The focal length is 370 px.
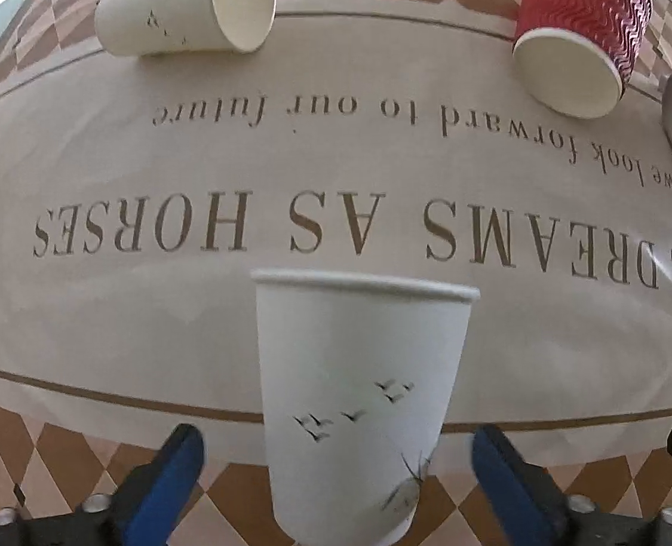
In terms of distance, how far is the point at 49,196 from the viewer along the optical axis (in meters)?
0.172

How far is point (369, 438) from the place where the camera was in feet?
0.310

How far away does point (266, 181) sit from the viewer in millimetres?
168

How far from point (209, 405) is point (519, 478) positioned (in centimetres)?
13.1

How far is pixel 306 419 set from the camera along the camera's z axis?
9.6cm

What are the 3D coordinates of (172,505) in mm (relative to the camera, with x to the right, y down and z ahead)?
(-44, 60, 76)

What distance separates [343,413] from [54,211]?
20.2 centimetres

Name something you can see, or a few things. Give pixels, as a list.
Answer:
- red ribbed cup [581,27]

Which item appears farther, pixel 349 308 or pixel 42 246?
pixel 42 246

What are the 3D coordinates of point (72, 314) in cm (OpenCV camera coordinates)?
(-14.2, 1.7, 16.0)

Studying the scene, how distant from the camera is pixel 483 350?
0.503ft

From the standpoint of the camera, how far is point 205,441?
0.489 feet

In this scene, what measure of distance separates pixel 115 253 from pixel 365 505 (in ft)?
0.535

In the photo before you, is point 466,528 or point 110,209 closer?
point 466,528

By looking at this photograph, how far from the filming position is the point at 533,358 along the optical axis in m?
0.152

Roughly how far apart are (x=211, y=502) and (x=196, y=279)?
0.108 metres

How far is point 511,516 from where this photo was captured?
71mm
